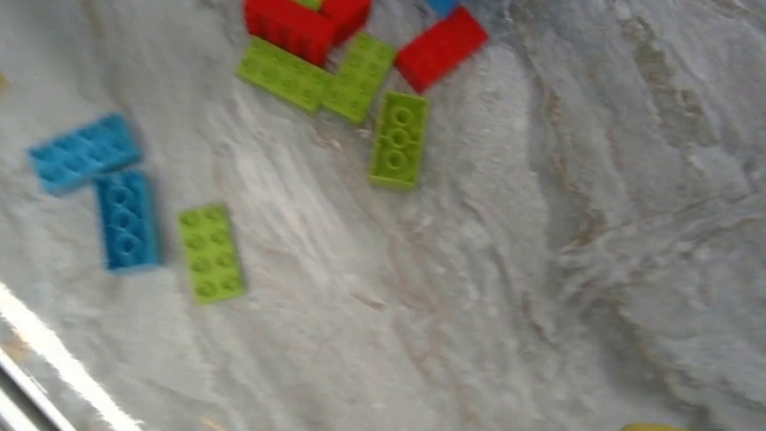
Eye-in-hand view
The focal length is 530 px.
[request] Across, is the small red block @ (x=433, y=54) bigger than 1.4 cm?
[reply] yep
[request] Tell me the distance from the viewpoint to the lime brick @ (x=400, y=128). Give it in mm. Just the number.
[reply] 367
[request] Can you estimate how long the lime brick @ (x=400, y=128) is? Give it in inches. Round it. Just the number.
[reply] 3
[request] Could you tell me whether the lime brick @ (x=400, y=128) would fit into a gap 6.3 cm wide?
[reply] yep
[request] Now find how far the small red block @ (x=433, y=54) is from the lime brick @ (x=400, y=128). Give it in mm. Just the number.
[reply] 61
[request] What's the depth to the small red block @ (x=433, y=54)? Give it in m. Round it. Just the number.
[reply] 0.38
